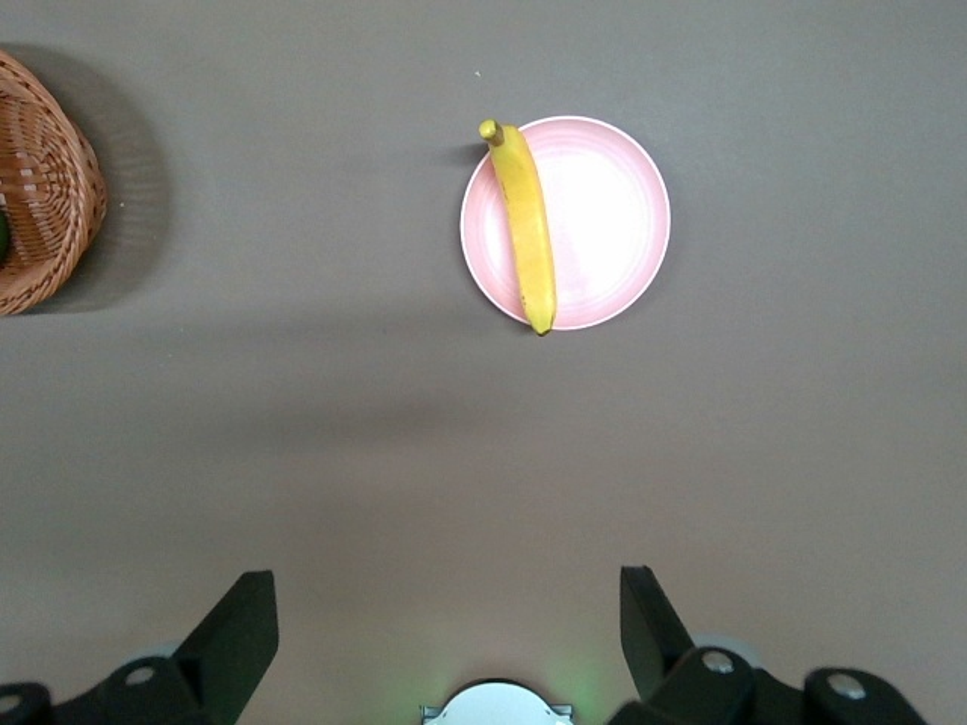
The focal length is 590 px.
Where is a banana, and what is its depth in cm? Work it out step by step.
Position in the image: (511, 157)
Endpoints: (501, 124), (551, 326)
Size in the image = sqrt((551 - 501)^2 + (326 - 124)^2) = 208 px
True size ≈ 18.0 cm
Distance from the camera = focal length * true size / size in the image = 590 * 18.0 / 208 = 51.1 cm
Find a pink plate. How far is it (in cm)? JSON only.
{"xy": [606, 197], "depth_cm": 55.8}
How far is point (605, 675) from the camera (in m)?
0.691
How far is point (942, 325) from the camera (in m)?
0.581
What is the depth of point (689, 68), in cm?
53.4
